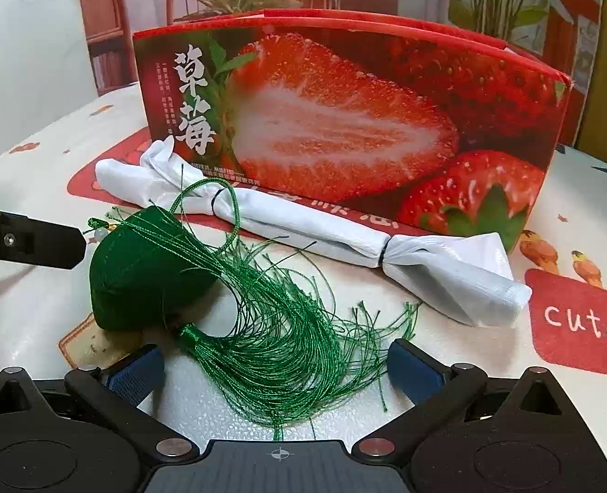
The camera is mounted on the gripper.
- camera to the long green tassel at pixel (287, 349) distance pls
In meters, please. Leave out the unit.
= 0.159
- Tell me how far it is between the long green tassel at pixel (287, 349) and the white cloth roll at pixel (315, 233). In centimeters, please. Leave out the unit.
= 7.4
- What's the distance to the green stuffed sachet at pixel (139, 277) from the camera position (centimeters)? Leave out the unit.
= 15.0
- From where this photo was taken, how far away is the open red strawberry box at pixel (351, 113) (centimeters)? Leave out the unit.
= 20.7
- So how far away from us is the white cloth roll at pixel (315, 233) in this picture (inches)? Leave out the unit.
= 8.1
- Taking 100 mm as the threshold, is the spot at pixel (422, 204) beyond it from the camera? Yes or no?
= yes
